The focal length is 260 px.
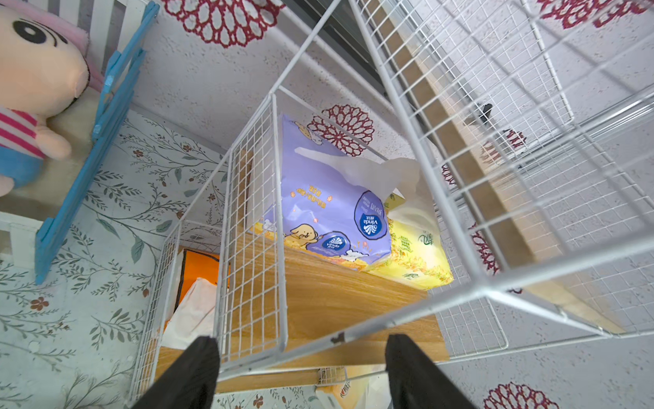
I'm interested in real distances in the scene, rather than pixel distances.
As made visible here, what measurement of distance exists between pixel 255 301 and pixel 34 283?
30.8 cm

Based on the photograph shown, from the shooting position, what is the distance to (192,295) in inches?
12.29

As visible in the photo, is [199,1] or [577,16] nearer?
[199,1]

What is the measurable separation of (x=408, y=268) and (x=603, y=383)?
0.593m

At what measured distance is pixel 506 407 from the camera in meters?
0.654

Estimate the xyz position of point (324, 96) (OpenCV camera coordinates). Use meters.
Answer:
(-0.007, -0.208, 0.533)

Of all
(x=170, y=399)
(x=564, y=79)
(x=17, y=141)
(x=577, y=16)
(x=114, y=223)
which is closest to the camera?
(x=170, y=399)

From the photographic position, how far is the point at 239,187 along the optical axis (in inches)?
8.85

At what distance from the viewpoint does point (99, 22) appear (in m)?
0.316

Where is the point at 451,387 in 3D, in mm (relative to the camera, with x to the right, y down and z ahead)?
(31, 43, 68)

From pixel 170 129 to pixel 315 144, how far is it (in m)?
0.411

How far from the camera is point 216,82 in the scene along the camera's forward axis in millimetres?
483

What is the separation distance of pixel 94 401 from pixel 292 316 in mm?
270

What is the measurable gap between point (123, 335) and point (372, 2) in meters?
0.425

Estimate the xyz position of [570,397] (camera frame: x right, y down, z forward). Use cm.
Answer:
(50.7, 37.7, 58.9)

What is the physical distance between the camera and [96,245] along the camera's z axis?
335 mm

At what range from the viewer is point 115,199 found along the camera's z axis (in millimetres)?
376

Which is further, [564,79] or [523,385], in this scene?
[523,385]

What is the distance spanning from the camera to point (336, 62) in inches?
18.98

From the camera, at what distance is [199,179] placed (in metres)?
0.490

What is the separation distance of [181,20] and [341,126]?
346mm

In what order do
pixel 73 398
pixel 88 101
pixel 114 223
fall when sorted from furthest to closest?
pixel 114 223, pixel 88 101, pixel 73 398

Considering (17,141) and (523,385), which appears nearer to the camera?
(17,141)
